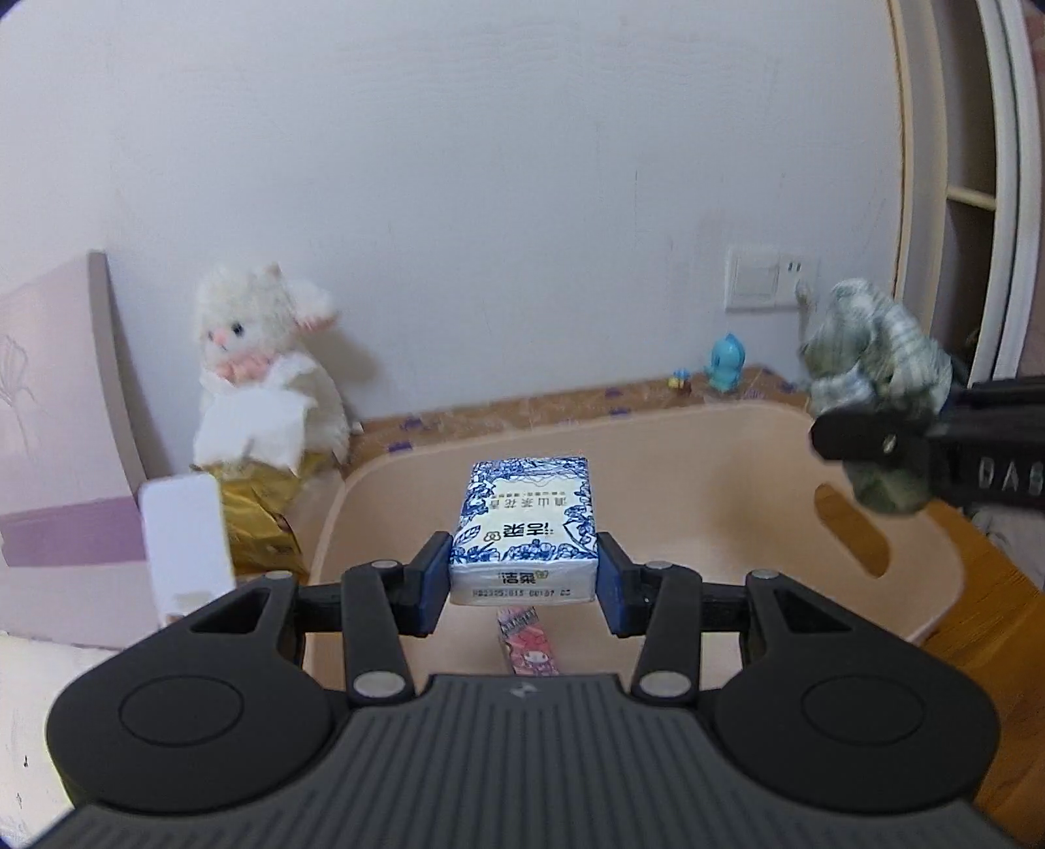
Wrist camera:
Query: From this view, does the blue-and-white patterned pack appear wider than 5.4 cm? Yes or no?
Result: No.
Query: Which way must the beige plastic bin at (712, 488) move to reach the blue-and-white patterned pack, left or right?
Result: Left.
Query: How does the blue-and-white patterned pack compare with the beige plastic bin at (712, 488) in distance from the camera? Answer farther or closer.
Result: Closer.
